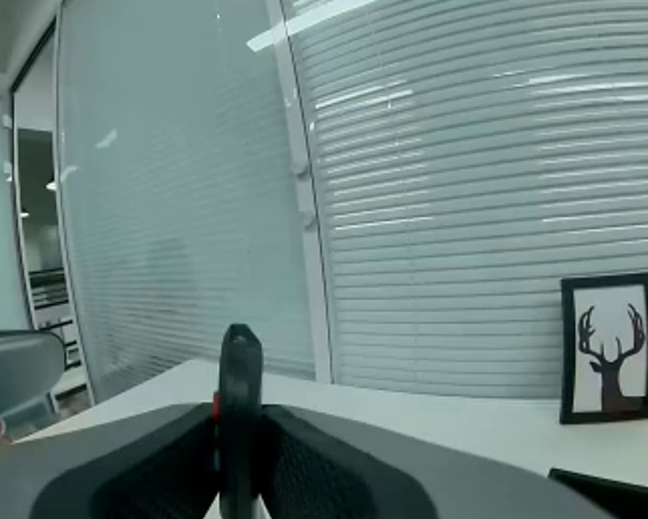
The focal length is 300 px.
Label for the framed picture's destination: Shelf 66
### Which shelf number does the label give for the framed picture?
Shelf 66

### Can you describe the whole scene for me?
A dark gripper reaches toward a white surface that runs along glass panels with closed pale blinds. A framed picture of a stag silhouette stands on the right, and on the left there is a rounded grey chair back near an opening into another area.

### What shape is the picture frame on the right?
It is an upright rectangle.

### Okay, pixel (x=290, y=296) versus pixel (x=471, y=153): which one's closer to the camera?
pixel (x=471, y=153)

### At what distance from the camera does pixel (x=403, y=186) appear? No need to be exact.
52 cm

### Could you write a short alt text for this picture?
A robot gripper's view of a white surface beside windows with pale horizontal blinds and a framed animal silhouette.

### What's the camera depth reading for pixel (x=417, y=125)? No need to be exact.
50 cm

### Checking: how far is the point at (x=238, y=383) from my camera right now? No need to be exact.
9 cm

